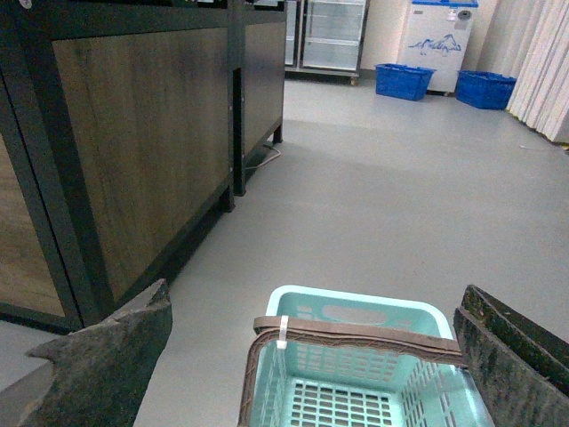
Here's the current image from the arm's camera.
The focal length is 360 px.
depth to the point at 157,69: 0.66 m
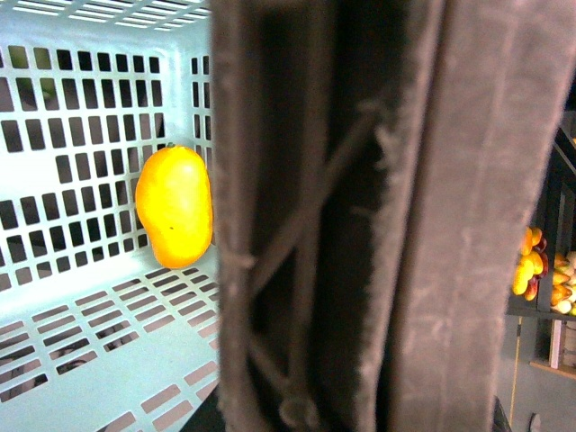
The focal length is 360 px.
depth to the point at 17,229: 0.26 m
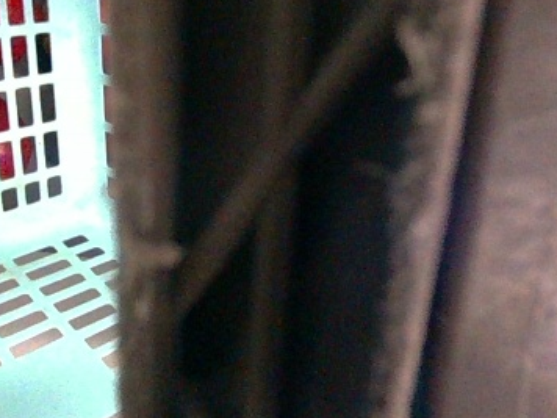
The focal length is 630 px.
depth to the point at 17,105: 0.31 m
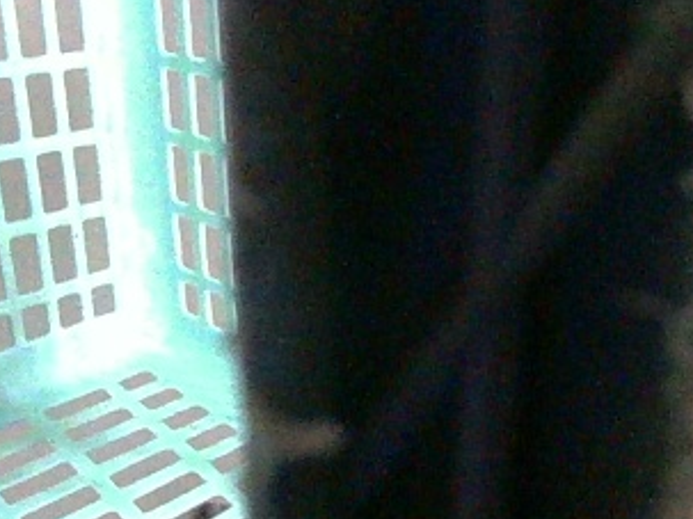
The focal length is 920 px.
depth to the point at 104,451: 0.32 m
